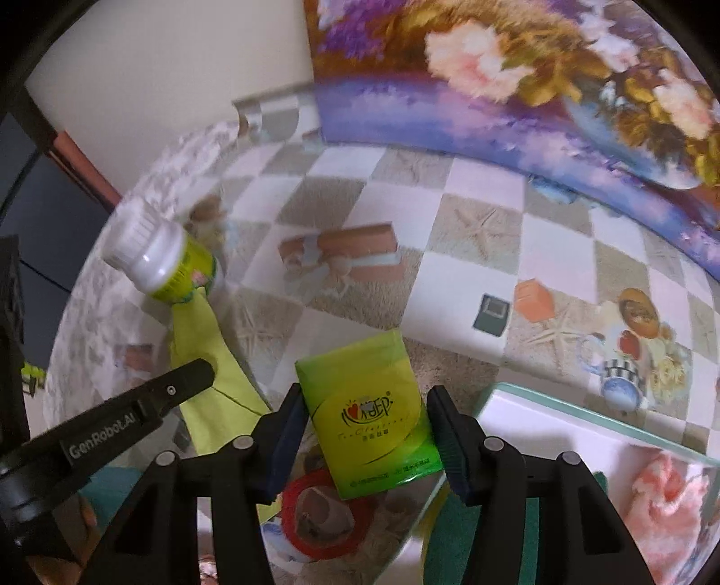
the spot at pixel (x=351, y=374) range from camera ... 108 mm.
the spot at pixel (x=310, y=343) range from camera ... 180 mm.
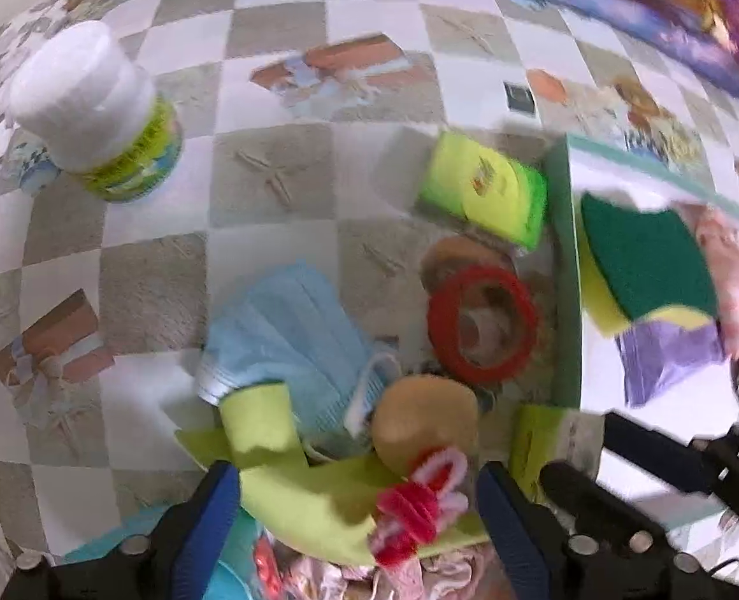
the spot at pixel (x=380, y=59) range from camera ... 219 mm.
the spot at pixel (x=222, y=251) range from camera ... 190 mm.
